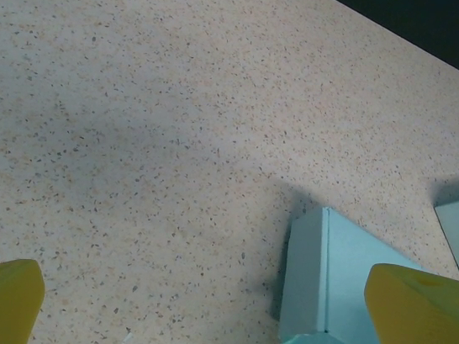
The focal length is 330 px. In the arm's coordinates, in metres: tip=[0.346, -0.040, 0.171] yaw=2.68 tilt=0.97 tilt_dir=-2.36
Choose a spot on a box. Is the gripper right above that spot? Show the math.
Box: pixel (333, 280)
Where the gripper would land: (106, 294)
Offset right in the image ~ 0.151 m
Offset up in the image ~ 0.011 m
Image right, in the arm's axes = (cos(yaw), sin(yaw)) = (cos(2.68), sin(2.68)) = (-0.895, 0.445)
Image up, in the arm's axes = (-sin(yaw), cos(yaw)) = (-0.445, -0.895)
Move = offset right * image right + offset up * image up = 0.151 * (-0.895, 0.445) + 0.011 * (-0.445, -0.895) = (-0.140, 0.057) m
New position = tip + move = (0.346, -0.040) + (-0.140, 0.057) = (0.206, 0.017) m
Length of the move = sqrt((-0.140)**2 + 0.057**2) = 0.151 m
Lined up (within 0.02 m)? 0.151 >= 0.02, so no
